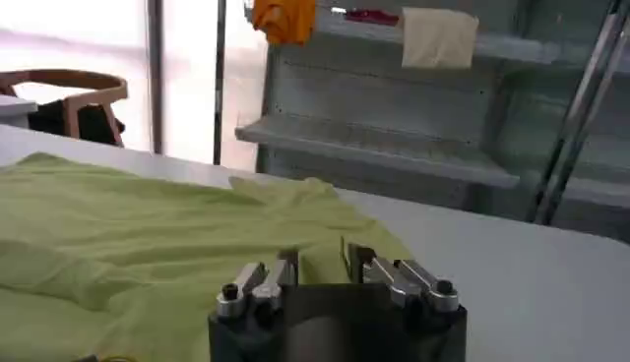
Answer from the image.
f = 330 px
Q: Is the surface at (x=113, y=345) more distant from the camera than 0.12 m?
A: yep
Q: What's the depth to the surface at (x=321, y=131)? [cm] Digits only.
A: 118.2
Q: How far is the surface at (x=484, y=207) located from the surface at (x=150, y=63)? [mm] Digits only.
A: 1725
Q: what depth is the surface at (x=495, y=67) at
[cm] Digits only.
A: 121.2
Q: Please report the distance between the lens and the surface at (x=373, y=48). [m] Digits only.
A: 1.261
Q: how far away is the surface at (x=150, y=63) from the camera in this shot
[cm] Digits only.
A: 167.1
